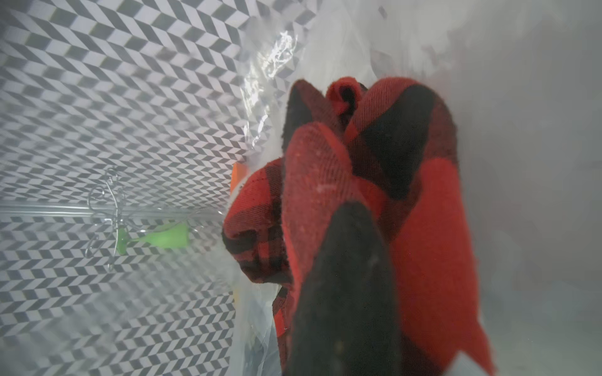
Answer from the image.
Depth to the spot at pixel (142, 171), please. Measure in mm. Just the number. 571
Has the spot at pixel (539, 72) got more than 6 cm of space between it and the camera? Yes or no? Yes.
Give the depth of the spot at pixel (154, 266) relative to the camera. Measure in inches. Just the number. 26.5
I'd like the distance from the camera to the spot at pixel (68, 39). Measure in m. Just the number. 0.300
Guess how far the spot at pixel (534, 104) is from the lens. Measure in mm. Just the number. 94
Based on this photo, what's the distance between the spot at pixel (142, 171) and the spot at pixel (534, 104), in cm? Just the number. 72.0
